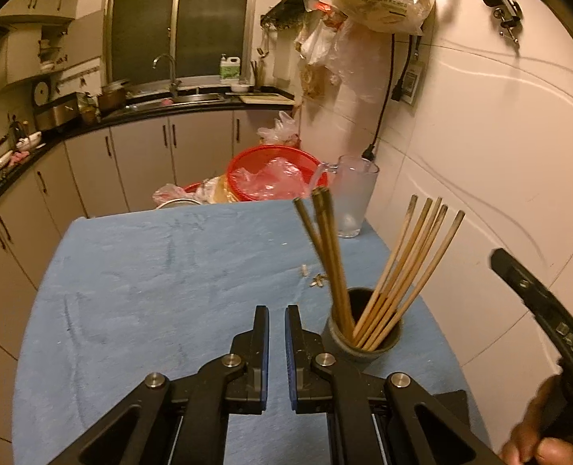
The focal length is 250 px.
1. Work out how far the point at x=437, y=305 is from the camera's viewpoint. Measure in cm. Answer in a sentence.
That's 46.0 cm.
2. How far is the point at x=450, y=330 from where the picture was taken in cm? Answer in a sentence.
It's about 41.2 cm away.
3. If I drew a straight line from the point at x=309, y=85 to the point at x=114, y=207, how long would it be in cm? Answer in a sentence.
It's about 142.2 cm.
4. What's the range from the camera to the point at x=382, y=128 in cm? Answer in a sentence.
The depth is 60.8 cm.
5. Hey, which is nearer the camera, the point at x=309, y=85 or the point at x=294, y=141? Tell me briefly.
Looks like the point at x=309, y=85.
